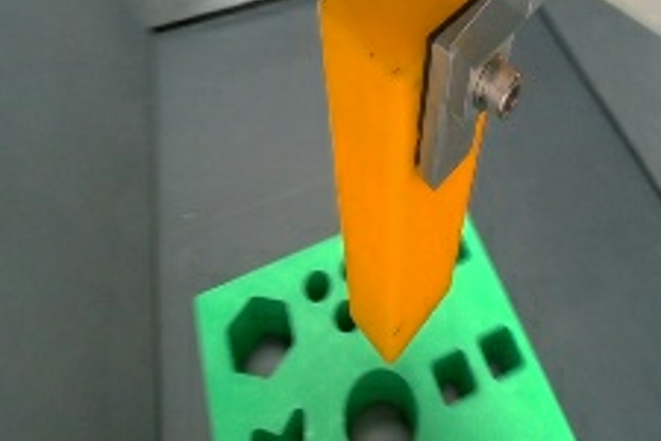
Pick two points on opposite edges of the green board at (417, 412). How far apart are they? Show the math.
True size ≈ 23.7 cm
Edges: (216, 440), (553, 394)
Size in pixels = √((553 - 216)² + (440 - 394)²) = 340 px
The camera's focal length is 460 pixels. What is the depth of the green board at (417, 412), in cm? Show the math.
Depth = focal length × true size / size in pixels = 460 × 23.7 / 340 = 32.1 cm
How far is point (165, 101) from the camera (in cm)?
53.8
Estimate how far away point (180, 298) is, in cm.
42.0
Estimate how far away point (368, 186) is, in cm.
15.3
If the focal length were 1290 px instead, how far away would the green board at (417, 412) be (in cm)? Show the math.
Depth = focal length × true size / size in pixels = 1290 × 23.7 / 340 = 89.9 cm
